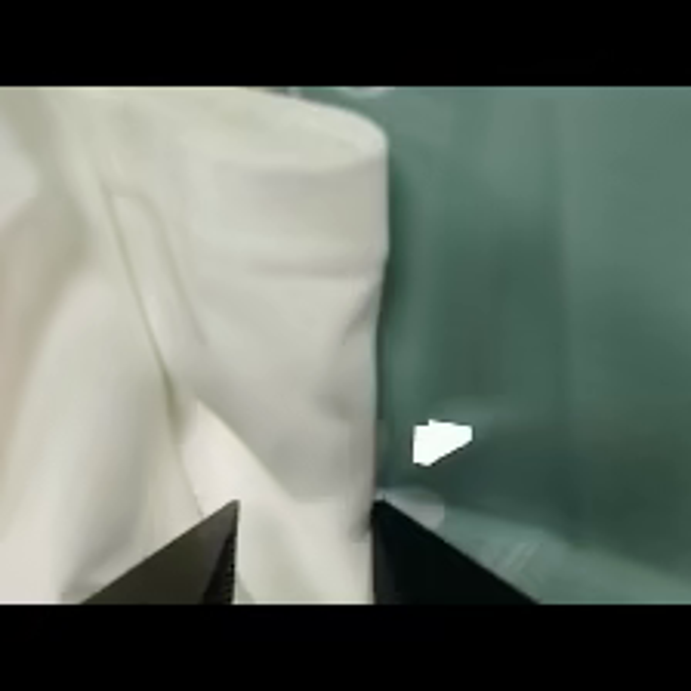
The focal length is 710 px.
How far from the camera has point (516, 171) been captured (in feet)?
0.369

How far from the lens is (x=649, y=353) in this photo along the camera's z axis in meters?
0.114

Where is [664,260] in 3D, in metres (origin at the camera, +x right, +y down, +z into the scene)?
(0.054, -0.018, 0.105)

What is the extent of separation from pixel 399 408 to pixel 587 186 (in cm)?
6.0

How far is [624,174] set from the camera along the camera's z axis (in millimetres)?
103

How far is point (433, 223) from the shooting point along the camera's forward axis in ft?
0.406

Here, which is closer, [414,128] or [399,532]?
[414,128]

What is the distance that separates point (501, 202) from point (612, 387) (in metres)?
0.037

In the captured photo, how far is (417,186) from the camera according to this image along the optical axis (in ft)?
0.403

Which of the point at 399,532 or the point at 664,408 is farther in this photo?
the point at 399,532

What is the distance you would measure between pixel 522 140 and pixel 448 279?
0.087ft

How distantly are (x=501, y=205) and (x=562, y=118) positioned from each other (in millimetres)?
15

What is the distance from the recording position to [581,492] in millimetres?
136

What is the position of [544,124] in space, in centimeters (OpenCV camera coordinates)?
(3.7, -3.9, 10.7)

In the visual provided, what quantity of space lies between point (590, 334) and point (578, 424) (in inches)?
0.75

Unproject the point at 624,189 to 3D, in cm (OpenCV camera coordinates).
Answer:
(4.8, -2.9, 10.4)

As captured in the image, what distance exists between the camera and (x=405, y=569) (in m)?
0.156

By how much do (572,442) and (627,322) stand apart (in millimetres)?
28

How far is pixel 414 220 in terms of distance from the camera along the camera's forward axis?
0.126 m

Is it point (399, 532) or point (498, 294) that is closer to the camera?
point (498, 294)

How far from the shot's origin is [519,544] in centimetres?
15.2
